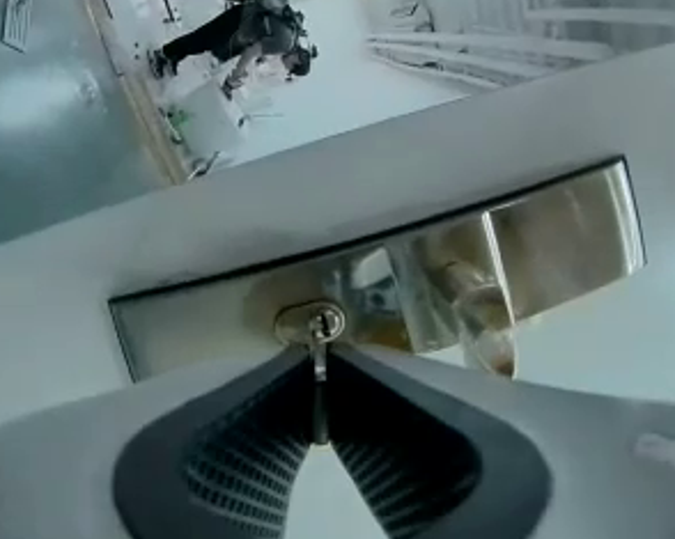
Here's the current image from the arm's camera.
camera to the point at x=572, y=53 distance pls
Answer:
1435 mm
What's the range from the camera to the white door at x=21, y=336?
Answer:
209 mm
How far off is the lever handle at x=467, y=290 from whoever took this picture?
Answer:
178 mm
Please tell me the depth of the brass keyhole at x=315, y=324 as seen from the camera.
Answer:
185 mm
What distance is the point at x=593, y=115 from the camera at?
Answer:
165 mm
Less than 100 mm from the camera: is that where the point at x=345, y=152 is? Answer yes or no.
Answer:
no
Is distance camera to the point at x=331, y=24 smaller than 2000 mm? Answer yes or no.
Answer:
no
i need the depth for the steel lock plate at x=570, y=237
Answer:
176 mm
